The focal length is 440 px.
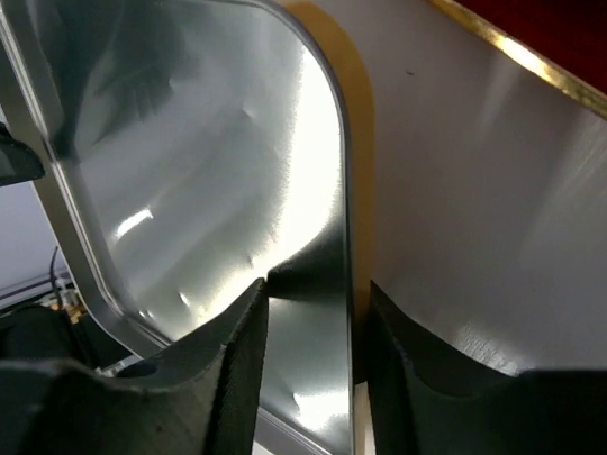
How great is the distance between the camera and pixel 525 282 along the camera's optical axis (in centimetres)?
10.4

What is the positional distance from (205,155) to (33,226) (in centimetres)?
68.5

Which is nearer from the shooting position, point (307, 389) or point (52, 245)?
point (307, 389)

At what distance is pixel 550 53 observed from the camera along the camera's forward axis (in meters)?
0.065

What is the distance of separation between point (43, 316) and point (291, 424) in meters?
0.347

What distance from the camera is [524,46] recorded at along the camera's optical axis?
0.066m

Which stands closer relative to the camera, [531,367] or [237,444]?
[237,444]

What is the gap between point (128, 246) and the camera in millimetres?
224

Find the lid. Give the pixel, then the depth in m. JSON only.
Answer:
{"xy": [186, 155], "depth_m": 0.156}

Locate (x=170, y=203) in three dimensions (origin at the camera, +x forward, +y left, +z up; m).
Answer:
(0.178, 0.053, 0.009)

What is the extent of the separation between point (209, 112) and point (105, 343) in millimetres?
397

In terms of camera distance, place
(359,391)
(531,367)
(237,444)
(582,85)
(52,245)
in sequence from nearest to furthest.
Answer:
(582,85) → (237,444) → (531,367) → (359,391) → (52,245)

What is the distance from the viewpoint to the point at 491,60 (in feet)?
0.301

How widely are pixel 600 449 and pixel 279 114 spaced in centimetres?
10.2

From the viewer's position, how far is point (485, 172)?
0.102 meters

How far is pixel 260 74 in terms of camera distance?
0.115 m

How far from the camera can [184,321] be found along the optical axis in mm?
225

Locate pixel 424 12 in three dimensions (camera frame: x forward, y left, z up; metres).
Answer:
(0.101, -0.028, 0.050)
